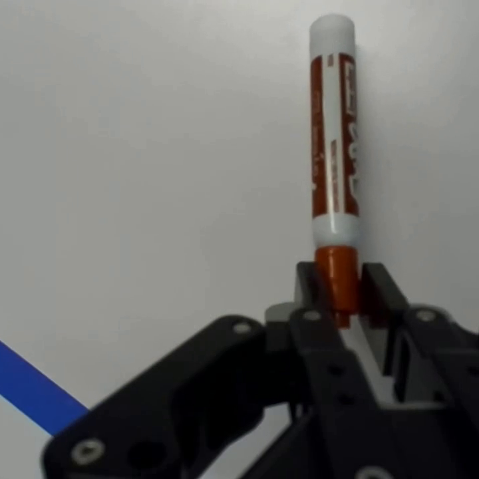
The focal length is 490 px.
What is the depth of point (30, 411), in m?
0.25
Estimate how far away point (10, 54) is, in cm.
24.0
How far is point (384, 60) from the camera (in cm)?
20.3
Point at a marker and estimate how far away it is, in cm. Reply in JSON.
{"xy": [334, 203], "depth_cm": 17.1}
